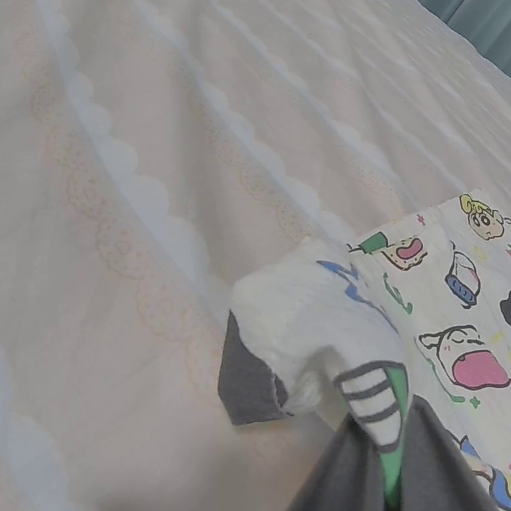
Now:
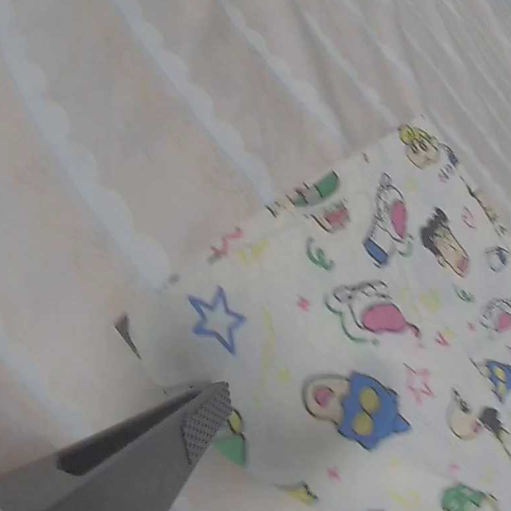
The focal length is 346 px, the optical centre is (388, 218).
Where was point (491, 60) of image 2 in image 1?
[506, 142]
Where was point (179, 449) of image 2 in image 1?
on the gripper
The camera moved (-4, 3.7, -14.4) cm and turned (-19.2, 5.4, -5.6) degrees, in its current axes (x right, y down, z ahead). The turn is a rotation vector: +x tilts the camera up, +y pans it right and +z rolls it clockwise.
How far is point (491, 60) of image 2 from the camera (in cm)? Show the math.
In image 1: (506, 142)
Lens distortion: too large to triangulate
Estimated depth ≈ 57.8 cm
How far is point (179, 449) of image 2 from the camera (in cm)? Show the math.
In image 1: it moves with the camera, so can't triangulate
Estimated depth ≈ 6.7 cm
